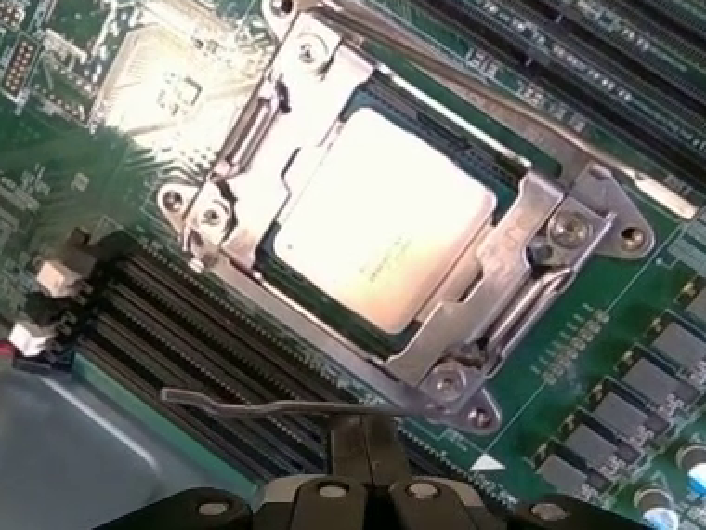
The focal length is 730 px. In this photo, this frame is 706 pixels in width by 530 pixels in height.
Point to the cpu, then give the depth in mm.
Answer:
(379, 220), 168 mm

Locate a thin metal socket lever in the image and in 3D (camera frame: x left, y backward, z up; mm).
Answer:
(259, 410), at (25, -194, -38)

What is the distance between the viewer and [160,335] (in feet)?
0.648

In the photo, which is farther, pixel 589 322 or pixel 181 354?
pixel 181 354

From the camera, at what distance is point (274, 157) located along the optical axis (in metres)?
0.171

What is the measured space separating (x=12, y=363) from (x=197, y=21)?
106mm

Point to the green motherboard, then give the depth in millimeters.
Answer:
[82,30], 180 millimeters

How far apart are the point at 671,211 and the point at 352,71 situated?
75 millimetres

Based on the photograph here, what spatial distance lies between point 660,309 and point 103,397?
147mm

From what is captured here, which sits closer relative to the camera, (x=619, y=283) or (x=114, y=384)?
(x=619, y=283)

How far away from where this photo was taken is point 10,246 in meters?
0.202

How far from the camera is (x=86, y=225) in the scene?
19.5 centimetres

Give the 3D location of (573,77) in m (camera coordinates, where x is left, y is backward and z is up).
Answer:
(-0.046, -0.156, 0.040)

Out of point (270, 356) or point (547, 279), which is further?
point (270, 356)

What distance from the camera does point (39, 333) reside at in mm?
188

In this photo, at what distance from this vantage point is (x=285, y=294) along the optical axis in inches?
7.11

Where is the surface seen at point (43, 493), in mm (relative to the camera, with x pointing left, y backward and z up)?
(75, -173, -55)

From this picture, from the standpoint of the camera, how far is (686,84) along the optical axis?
15.2cm

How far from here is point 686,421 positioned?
0.173 meters

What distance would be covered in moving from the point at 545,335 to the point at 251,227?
74mm
